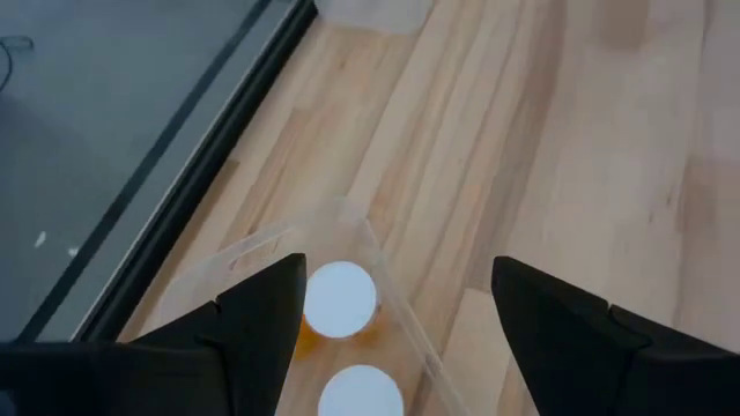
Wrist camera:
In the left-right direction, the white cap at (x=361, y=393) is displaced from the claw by 1.6 cm left.
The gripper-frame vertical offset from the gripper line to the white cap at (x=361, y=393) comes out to 9.6 cm down.
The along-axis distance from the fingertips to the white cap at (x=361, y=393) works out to 5.0 cm.
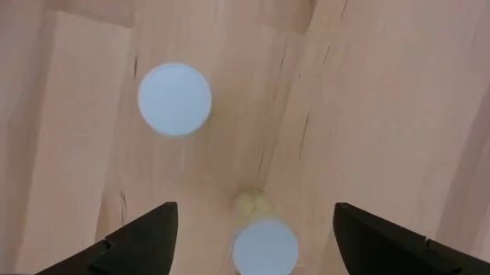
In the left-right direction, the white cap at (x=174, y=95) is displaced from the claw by 3.1 cm left.
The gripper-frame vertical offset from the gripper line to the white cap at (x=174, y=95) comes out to 4.2 cm up.
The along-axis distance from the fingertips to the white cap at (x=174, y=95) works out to 1.0 cm.
